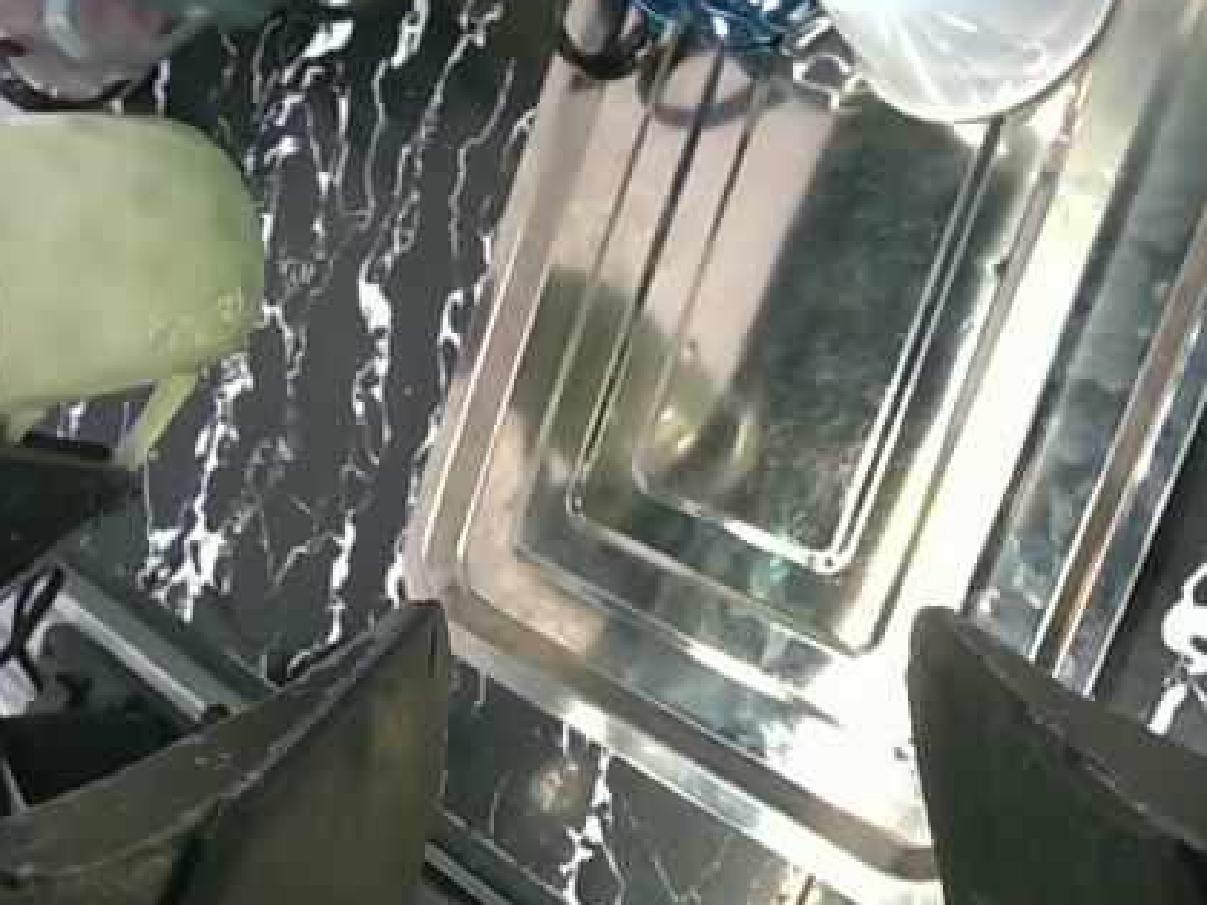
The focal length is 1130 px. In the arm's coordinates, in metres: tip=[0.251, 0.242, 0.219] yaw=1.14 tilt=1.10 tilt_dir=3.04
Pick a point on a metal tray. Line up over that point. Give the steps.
Metal tray: pixel (823, 369)
Where the gripper would land: (1071, 627)
Offset right in the image ~ -0.075 m
Offset up in the image ~ 0.083 m
Image right, in the arm's axes = (cos(yaw), sin(yaw)) = (cos(1.14), sin(1.14)) = (0.418, 0.909)
Image up, in the arm's axes = (-sin(yaw), cos(yaw)) = (-0.909, 0.418)
Move = offset right * image right + offset up * image up = -0.075 * (0.418, 0.909) + 0.083 * (-0.909, 0.418) = (-0.107, -0.033) m
Target = tip + move = (0.251, 0.242) + (-0.107, -0.033) = (0.144, 0.209) m
Distance to move = sqrt((-0.107)**2 + (-0.033)**2) = 0.112 m
Lined up to begin with (within 0.02 m)? 0.112 >= 0.02, so no
